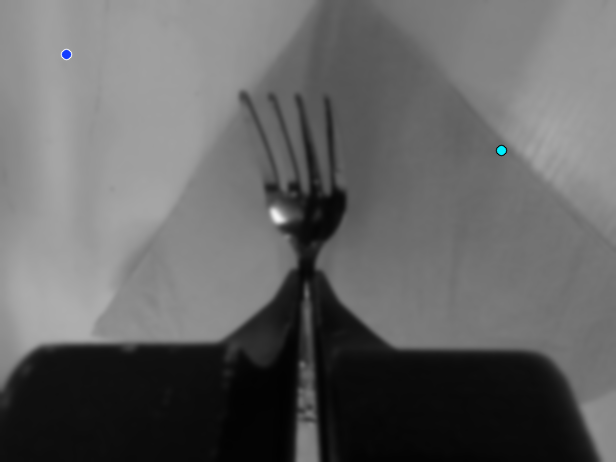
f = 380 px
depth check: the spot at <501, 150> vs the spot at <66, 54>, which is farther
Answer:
spot at <66, 54>
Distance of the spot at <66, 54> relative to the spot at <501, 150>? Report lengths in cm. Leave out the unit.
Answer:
17.7
